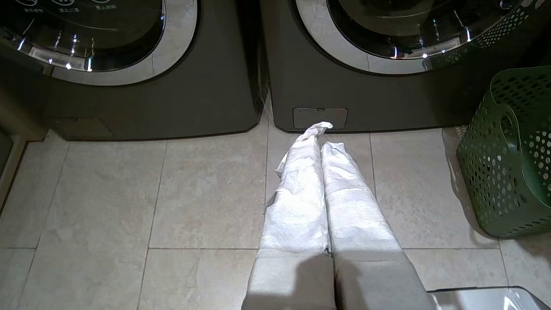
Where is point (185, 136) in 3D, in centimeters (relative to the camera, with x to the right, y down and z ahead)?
(-30.2, -6.3, 125.2)

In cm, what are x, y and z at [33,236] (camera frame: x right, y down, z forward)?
(-75.2, 25.4, 114.4)

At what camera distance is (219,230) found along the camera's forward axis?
1.10 metres

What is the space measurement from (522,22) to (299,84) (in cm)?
54.1

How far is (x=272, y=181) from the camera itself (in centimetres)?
114.6

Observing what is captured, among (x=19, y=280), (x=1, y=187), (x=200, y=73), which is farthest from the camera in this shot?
(x=1, y=187)

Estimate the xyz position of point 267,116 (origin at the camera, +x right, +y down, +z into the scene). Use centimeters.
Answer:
(-2.7, -13.6, 129.2)

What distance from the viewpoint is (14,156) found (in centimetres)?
124.3

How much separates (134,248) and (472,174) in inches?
40.21

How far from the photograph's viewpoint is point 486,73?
0.97 metres

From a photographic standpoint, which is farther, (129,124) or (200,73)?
(129,124)

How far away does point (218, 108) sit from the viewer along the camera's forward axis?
1119 millimetres

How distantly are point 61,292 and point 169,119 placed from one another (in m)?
0.59

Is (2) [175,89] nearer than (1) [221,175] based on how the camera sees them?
Yes

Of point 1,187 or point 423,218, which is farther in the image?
point 1,187

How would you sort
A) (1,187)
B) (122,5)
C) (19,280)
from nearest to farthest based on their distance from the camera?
(122,5), (19,280), (1,187)

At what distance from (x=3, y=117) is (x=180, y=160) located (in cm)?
55.0

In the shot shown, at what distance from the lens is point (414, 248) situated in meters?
1.03

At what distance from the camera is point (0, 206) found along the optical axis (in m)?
1.18

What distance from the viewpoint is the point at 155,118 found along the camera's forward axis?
1.15 metres

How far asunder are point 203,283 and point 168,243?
0.547ft

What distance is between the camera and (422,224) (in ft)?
3.50

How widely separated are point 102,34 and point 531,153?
4.143 ft
